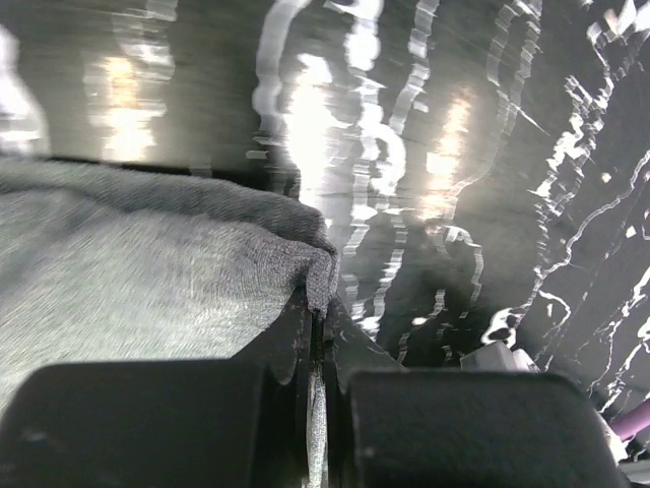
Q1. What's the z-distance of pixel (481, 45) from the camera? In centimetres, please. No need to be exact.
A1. 16 centimetres

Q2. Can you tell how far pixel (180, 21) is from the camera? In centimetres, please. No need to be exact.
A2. 14 centimetres

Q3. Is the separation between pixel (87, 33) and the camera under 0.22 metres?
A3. yes

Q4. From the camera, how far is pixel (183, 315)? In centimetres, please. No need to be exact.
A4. 16 centimetres

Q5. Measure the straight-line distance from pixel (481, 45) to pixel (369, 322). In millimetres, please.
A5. 148 millimetres

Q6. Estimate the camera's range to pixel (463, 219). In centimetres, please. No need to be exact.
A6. 20 centimetres

